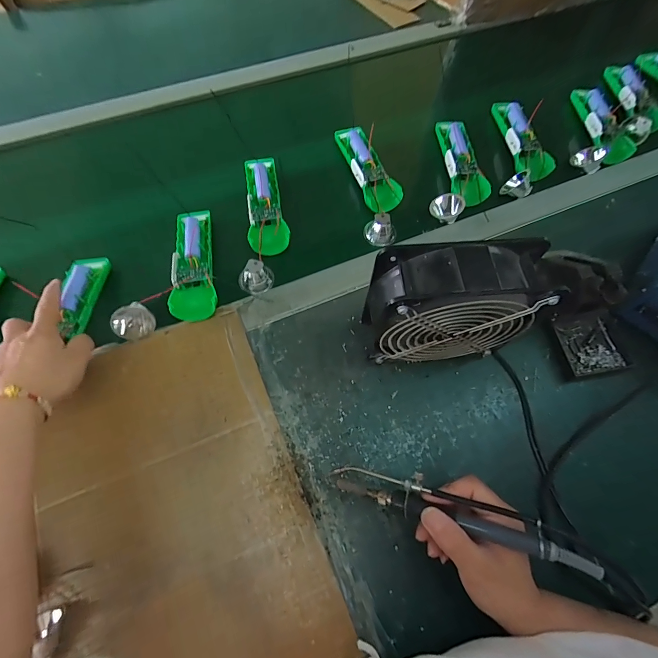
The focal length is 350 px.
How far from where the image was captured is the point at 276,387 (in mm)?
383

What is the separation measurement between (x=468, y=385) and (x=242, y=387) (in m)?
0.244

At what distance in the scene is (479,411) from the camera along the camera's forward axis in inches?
14.80

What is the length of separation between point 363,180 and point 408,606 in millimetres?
465

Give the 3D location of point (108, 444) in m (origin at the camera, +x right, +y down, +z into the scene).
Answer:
(-0.213, 0.112, 0.343)

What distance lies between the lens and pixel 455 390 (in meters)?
0.385

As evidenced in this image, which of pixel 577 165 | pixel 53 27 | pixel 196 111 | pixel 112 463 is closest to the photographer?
pixel 112 463

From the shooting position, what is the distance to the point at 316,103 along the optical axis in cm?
50.5

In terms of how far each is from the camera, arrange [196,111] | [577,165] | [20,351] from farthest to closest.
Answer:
[196,111] > [577,165] > [20,351]

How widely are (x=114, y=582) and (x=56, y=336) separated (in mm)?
223

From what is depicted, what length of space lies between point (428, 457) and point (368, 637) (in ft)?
0.511

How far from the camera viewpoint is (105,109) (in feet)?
1.862

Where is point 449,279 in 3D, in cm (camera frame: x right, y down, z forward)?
(9.4, -3.9, 27.5)

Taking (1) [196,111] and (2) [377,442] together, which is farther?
(1) [196,111]

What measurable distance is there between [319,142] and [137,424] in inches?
17.49

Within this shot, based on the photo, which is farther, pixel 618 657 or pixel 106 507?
pixel 106 507

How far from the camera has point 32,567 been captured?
23.1 cm

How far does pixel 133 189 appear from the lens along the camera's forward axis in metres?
0.606

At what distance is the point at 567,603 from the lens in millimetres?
274

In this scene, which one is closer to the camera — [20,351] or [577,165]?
[20,351]

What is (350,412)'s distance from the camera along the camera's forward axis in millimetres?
375

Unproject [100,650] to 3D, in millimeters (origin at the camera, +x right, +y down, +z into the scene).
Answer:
(-183, 258, 284)

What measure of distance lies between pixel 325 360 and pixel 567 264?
27.8 centimetres
